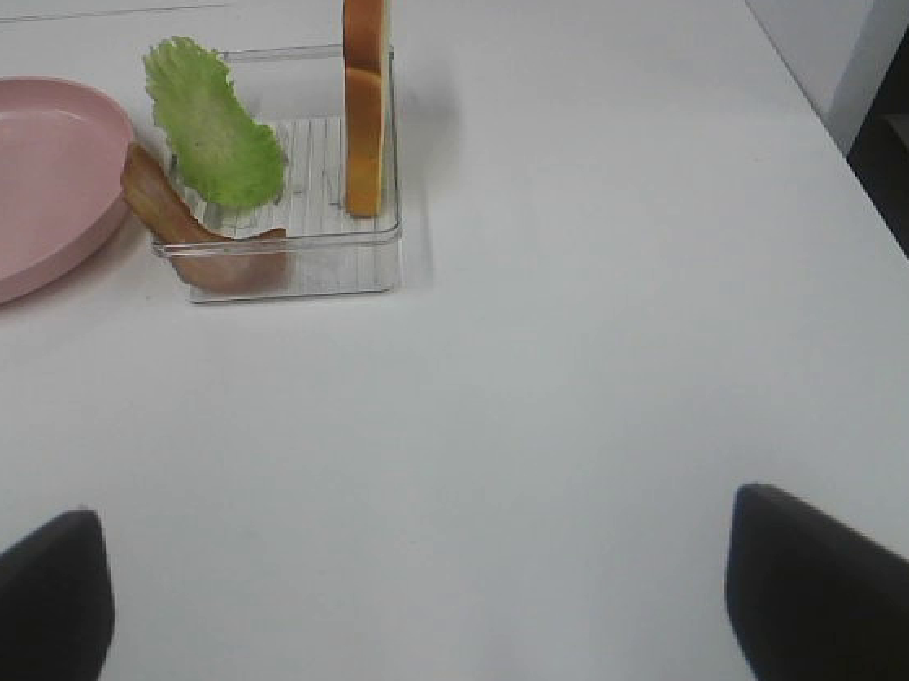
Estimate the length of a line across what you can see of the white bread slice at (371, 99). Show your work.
True span ≈ 2.2 cm
Edge pixels: (345, 99), (387, 99)
Span in pixels = 387 - 345 = 42 px
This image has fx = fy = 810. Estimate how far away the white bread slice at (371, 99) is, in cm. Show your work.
Depth = focal length * true span / span in pixels = 810 * 2.2 / 42 = 42.4 cm
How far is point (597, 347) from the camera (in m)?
0.416
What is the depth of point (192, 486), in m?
0.376
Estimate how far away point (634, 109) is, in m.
0.543
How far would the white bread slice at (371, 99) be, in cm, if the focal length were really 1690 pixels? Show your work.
Depth = focal length * true span / span in pixels = 1690 * 2.2 / 42 = 88.5 cm
